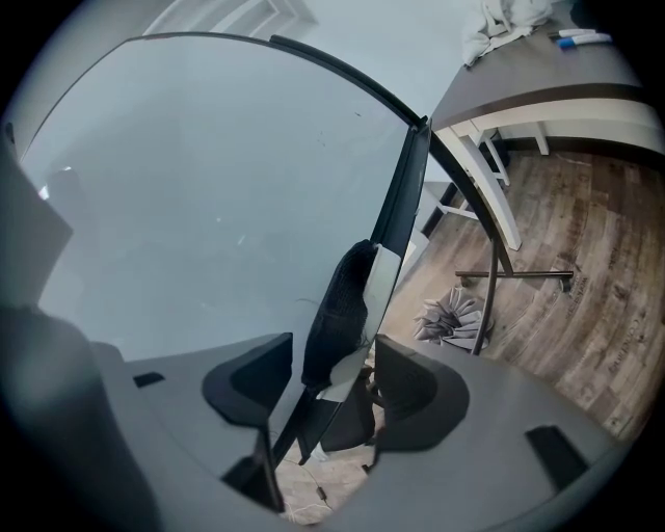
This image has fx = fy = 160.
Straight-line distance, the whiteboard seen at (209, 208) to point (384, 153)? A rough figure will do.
Somewhere around 22 centimeters.
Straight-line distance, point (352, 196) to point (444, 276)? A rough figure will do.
Somewhere around 92 centimeters.
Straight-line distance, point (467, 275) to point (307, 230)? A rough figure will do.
Somewhere around 86 centimeters.
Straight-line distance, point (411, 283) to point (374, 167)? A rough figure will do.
Somewhere around 101 centimeters.
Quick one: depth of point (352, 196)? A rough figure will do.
About 16 centimeters.
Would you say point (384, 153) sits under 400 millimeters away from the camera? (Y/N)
Y
